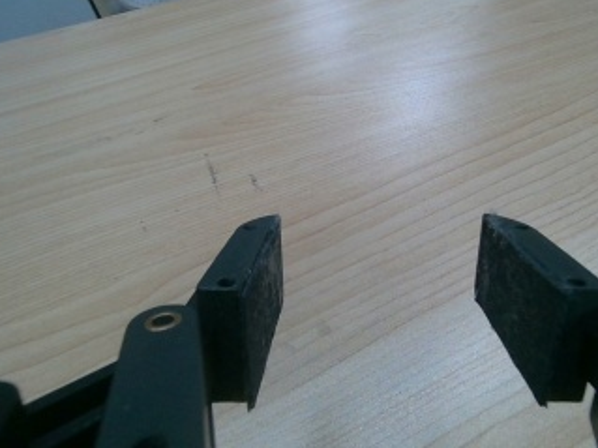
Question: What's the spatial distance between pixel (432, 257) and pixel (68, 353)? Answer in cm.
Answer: 16.2

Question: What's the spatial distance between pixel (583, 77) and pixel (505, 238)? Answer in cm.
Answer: 24.8

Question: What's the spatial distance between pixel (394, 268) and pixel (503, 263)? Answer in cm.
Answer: 9.7

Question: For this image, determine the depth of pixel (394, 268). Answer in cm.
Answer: 18.2

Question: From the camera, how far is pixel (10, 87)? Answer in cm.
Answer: 33.9

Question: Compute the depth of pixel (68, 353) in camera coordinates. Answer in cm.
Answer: 17.8

